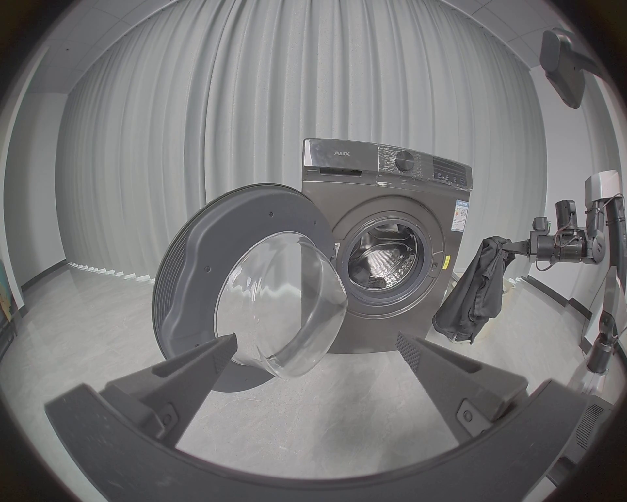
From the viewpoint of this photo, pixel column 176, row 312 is 7.0in away.
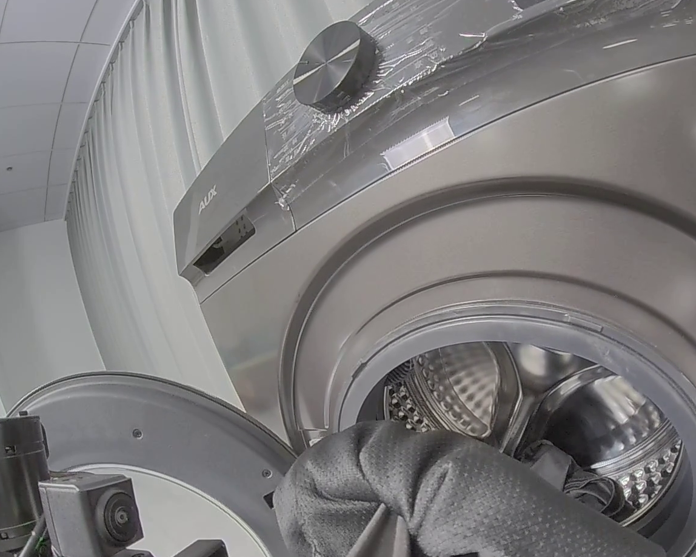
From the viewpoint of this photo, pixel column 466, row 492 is 2.1in away.
